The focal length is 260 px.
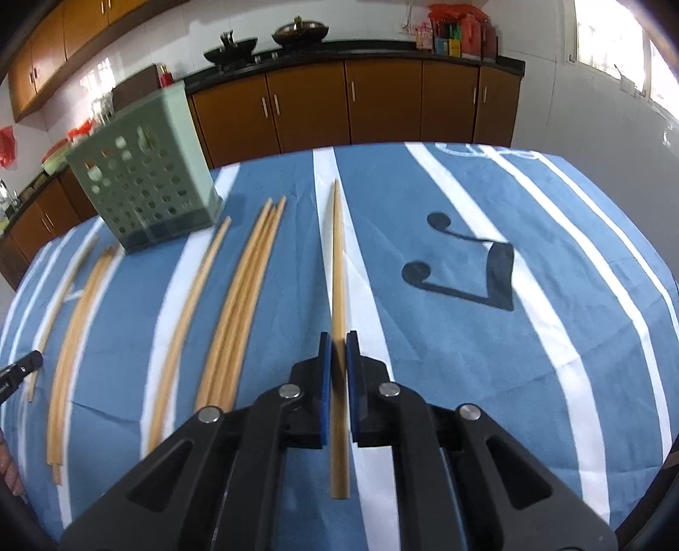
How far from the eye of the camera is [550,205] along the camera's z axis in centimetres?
23.2

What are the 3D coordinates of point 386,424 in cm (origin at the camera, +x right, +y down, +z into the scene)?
(1.4, 4.4, 6.8)

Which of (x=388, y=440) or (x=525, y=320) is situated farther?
(x=525, y=320)

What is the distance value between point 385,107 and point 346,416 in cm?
144.5

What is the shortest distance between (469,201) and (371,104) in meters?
1.219

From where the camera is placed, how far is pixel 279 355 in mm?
144

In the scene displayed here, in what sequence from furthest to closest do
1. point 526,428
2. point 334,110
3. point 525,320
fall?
point 334,110 > point 525,320 > point 526,428

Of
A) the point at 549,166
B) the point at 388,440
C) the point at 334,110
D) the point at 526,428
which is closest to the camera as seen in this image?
the point at 388,440

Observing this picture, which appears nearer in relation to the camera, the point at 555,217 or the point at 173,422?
the point at 173,422

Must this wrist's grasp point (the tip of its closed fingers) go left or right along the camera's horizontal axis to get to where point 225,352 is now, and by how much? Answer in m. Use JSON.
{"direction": "left", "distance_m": 0.069}

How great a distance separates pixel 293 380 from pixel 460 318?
0.366ft

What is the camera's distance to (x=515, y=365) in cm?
12.3

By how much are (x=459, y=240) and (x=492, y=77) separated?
164.6 centimetres

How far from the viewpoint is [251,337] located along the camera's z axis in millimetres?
153

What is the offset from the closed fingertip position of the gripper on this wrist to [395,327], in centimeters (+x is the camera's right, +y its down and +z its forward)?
(3.3, -0.6, 2.1)

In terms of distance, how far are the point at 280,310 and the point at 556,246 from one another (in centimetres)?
25.3

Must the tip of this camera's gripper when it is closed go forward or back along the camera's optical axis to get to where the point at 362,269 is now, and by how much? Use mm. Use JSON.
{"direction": "forward", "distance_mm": 54}

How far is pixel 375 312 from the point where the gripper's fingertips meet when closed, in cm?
4.0

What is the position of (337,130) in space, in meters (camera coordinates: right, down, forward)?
(-0.003, -0.770, 1.227)

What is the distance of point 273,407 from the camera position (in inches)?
2.71

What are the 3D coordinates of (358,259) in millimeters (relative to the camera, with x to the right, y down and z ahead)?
(15, -12, 190)

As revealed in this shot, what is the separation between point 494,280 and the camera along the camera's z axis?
16.6 cm

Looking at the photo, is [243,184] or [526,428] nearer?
[526,428]

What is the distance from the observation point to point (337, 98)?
3.566 ft

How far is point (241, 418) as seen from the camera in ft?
0.225

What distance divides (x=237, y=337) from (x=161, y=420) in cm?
7.7

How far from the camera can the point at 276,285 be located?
0.180 metres
